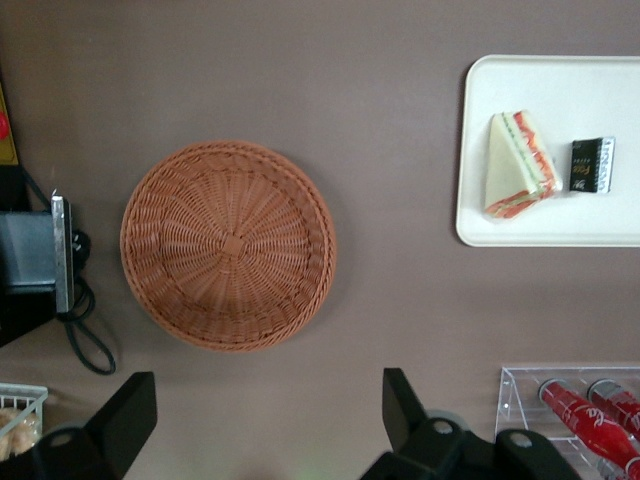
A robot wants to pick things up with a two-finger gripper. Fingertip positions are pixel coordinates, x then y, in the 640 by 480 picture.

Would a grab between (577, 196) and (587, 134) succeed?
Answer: Yes

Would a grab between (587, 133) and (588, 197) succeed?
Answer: Yes

